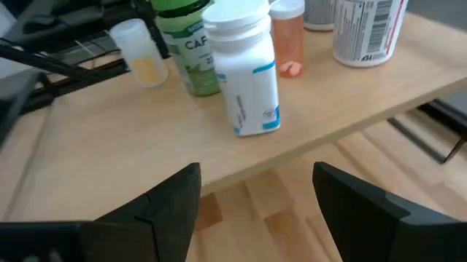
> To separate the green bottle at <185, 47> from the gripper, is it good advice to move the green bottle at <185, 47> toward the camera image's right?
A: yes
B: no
B
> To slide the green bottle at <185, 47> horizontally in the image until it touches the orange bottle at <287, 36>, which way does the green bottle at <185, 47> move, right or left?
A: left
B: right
B
